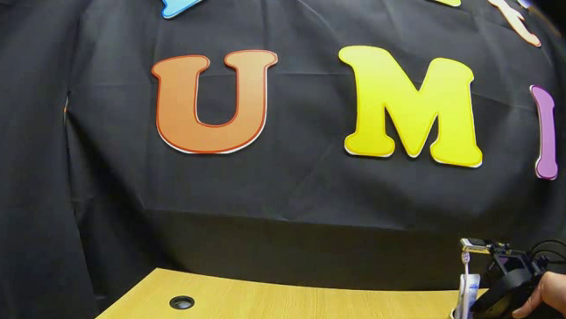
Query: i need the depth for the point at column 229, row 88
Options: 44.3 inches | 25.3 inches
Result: 25.3 inches
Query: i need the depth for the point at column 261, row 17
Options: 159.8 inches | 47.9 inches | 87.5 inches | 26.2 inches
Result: 26.2 inches
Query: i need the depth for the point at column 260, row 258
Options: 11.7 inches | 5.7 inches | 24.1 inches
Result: 24.1 inches
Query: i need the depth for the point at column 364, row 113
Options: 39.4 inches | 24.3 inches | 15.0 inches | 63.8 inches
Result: 24.3 inches
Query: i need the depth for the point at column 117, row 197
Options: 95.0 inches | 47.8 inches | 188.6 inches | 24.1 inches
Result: 24.1 inches
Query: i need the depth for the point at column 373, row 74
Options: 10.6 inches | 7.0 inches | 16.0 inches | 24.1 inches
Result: 24.1 inches
